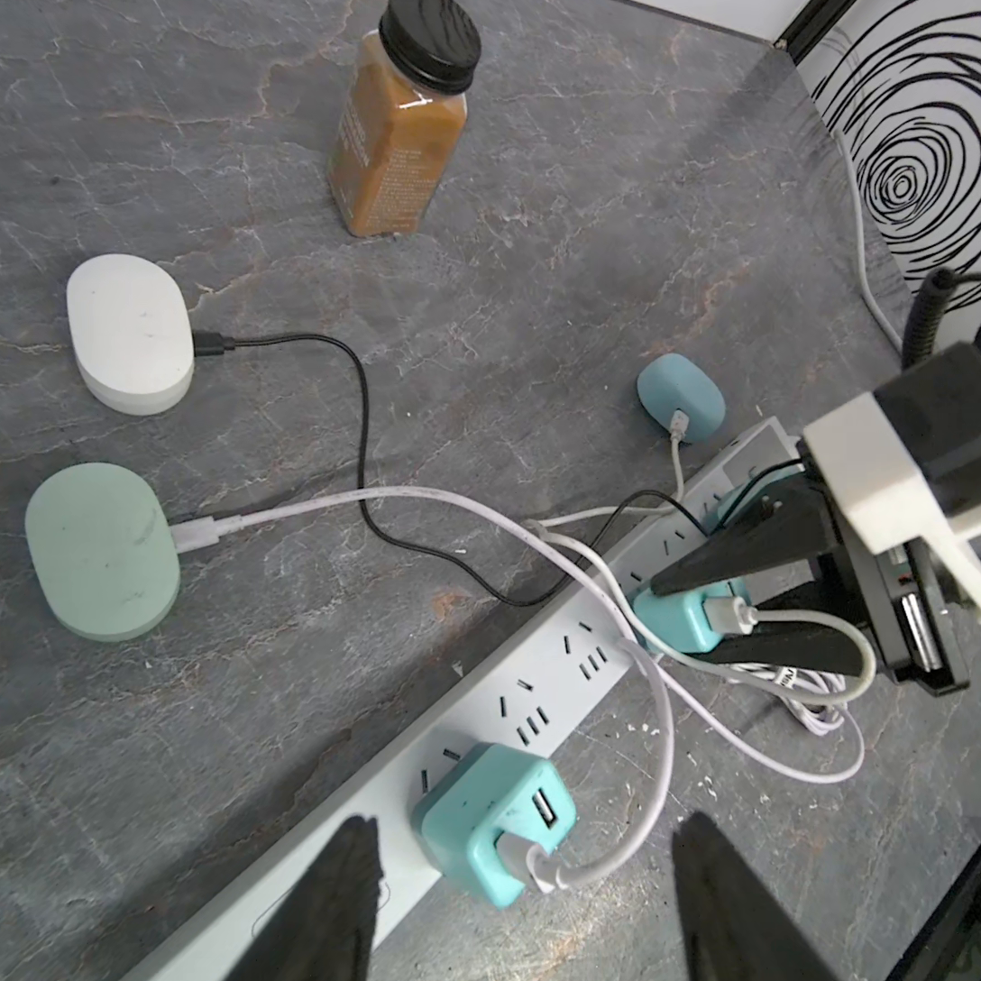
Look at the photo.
Input: In the camera's picture, would you move the gripper up or down to point at the brown bottle? Return JSON.
Output: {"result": "up"}
Input: State whether the brown bottle appears left or right of the gripper. Return JSON.
Output: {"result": "left"}
Input: Along the approach direction, how far is the brown bottle past the fingertips (inches)? A rough figure will do. Return JSON.
Output: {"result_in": 10}
